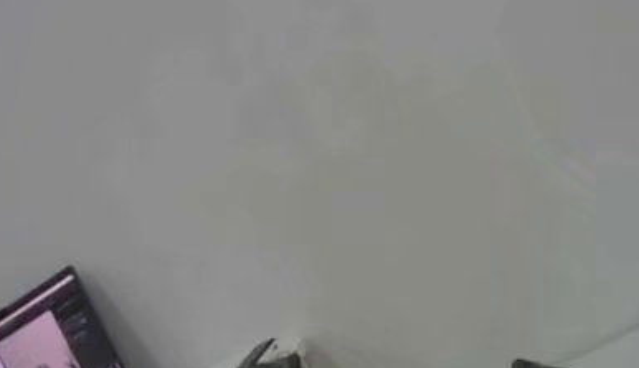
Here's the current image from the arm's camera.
Q1. So how far away from us is the spot at (103, 243) in this picture?
A1. 0.801 metres.

Q2. So how far away from us is the spot at (80, 20) in this picture?
A2. 0.759 metres.

Q3. So how far away from us is the spot at (89, 304) in this picture?
A3. 0.805 metres.

Q4. So how far away from us is the spot at (499, 274) in this picture?
A4. 0.657 metres.

Q5. So how far away from us is the spot at (463, 367) in this picture?
A5. 0.683 metres.

Q6. So how far away from us is the spot at (86, 88) in this picture?
A6. 0.770 metres.

Q7. what is distance between the spot at (288, 337) and the spot at (463, 367)
A7. 0.241 metres.

